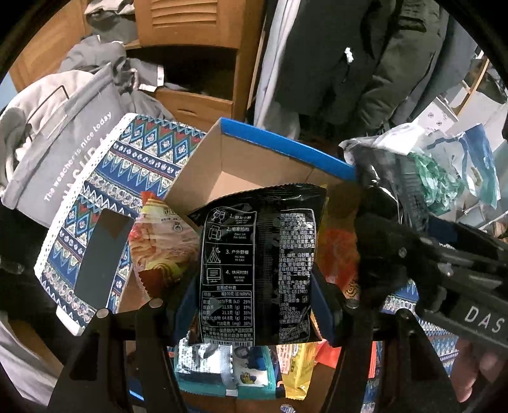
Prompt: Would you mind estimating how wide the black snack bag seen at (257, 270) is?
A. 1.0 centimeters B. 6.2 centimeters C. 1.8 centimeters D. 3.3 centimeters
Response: B. 6.2 centimeters

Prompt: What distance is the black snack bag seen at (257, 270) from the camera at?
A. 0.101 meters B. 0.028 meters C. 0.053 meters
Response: A. 0.101 meters

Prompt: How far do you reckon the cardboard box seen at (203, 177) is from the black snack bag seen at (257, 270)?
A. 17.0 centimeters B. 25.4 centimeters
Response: A. 17.0 centimeters

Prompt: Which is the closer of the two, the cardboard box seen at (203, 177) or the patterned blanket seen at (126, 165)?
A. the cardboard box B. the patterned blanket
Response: A. the cardboard box

